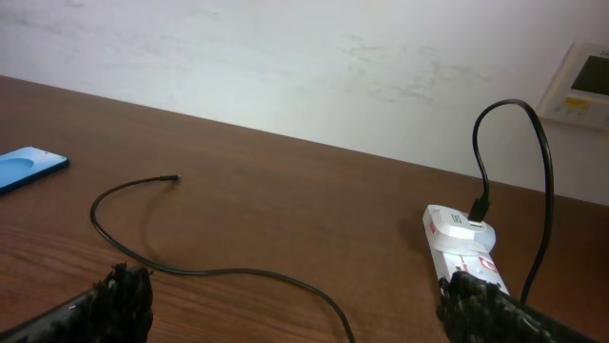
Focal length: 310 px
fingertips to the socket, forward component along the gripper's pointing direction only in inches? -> 8.1 inches.
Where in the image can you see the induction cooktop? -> No induction cooktop in this image.
